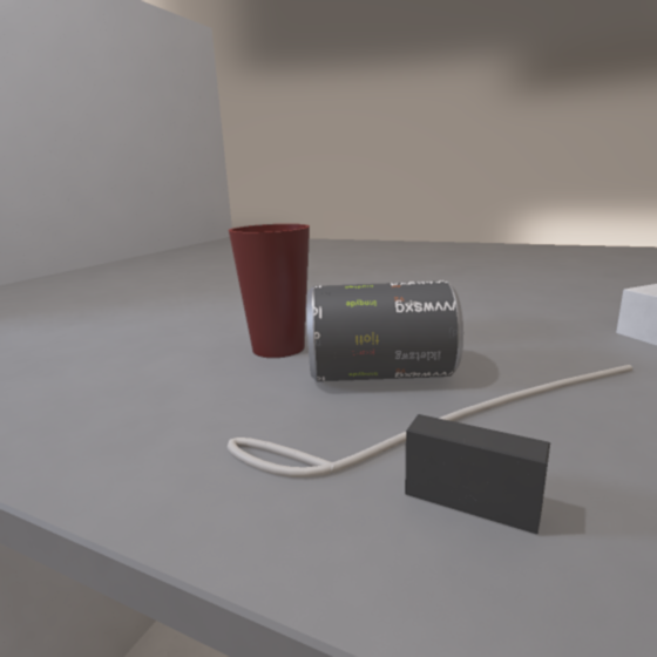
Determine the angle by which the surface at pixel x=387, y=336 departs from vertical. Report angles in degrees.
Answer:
13 degrees
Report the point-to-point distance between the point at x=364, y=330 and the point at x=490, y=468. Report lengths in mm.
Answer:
141mm
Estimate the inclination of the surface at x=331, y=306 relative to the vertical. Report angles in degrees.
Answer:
50 degrees
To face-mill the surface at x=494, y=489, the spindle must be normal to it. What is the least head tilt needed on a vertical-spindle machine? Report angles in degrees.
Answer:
90 degrees
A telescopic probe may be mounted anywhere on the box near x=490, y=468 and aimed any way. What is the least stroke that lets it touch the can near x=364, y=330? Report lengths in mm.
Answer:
95mm
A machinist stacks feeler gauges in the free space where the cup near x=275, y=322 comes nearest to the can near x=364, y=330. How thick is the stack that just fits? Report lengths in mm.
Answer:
21mm
